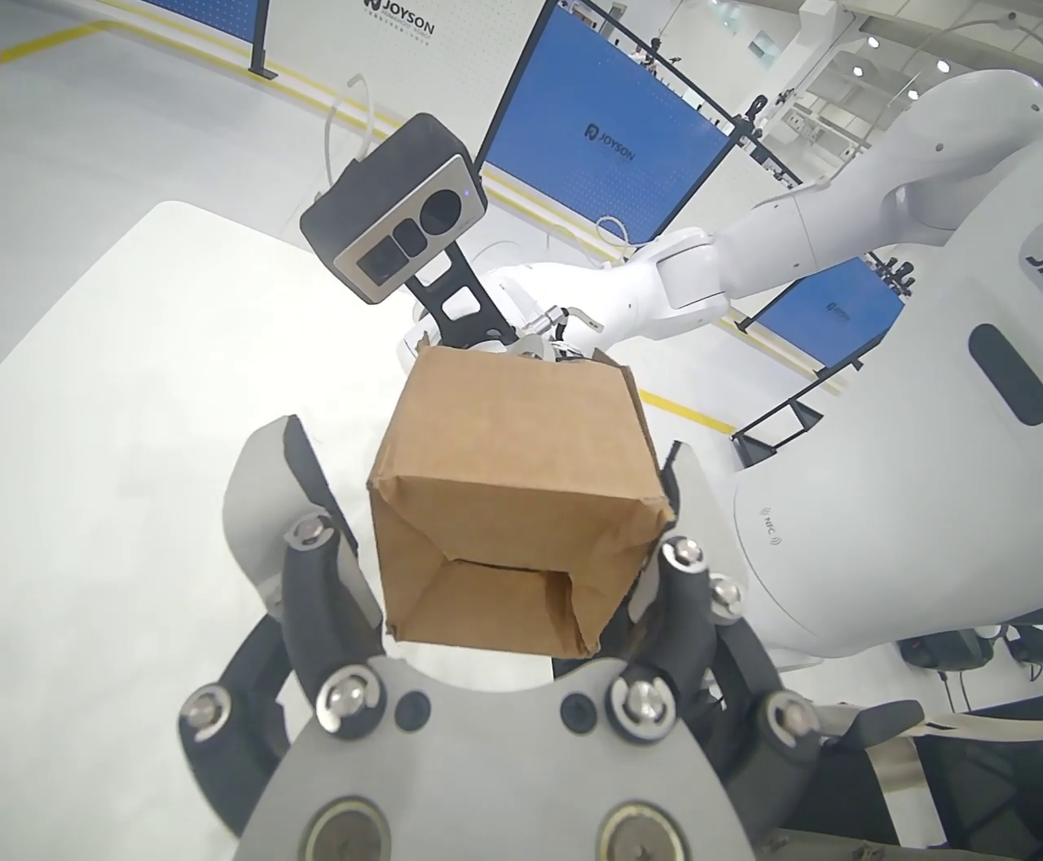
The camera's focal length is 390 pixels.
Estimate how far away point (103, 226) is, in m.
1.15
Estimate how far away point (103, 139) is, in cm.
134.2
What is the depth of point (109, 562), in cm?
29.5
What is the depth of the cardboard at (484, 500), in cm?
9.7
